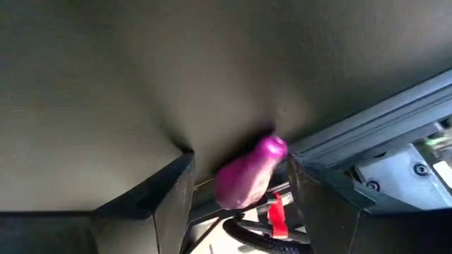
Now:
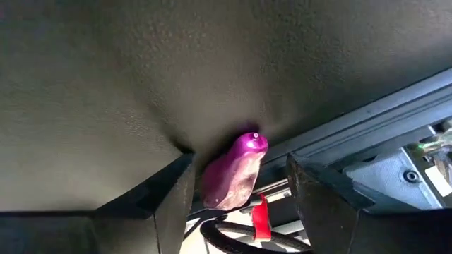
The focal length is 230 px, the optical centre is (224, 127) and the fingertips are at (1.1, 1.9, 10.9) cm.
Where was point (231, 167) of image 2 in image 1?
[251, 169]
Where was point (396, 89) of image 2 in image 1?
[404, 89]
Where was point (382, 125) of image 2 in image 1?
[391, 123]
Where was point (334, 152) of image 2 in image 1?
[346, 149]
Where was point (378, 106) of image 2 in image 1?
[387, 105]
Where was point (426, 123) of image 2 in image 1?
[432, 120]
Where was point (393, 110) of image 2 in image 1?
[401, 108]
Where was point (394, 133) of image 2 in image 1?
[402, 130]
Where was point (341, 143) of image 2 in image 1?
[352, 141]
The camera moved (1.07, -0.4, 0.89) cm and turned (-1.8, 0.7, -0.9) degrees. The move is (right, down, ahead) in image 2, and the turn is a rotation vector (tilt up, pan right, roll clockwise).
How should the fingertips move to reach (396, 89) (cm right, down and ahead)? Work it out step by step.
Same point in image 1: (404, 89)
Lens distortion: small
Corrected for the turn = (404, 89) rotated by (1.8, -0.7, 0.9) degrees = (401, 85)
Shift in x = 401 - 396 = 5 px, too small to triangulate
Depth by eye ≈ 10.8 cm
Right of the camera = (x - centre x) * depth / focal length = (396 - 224) * 10.8 / 230 = 8.1 cm
Down from the camera = (y - centre y) * depth / focal length = (89 - 127) * 10.8 / 230 = -1.8 cm
Offset = (right, down, depth) - fingertips = (8.1, -1.8, 10.8) - (1.1, 1.9, 10.9) = (7.0, -3.7, -0.1) cm
Between the fingers? no
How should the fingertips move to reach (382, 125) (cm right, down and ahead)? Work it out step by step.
Same point in image 1: (391, 123)
Lens distortion: small
Corrected for the turn = (391, 123) rotated by (1.8, -0.7, 0.9) degrees = (387, 118)
Shift in y = 118 - 125 = -7 px, too small to triangulate
Depth by eye ≈ 11.1 cm
Right of the camera = (x - centre x) * depth / focal length = (382 - 224) * 11.1 / 230 = 7.6 cm
Down from the camera = (y - centre y) * depth / focal length = (125 - 127) * 11.1 / 230 = -0.1 cm
Offset = (right, down, depth) - fingertips = (7.6, -0.1, 11.1) - (1.1, 1.9, 10.9) = (6.5, -2.0, 0.2) cm
Between the fingers? no
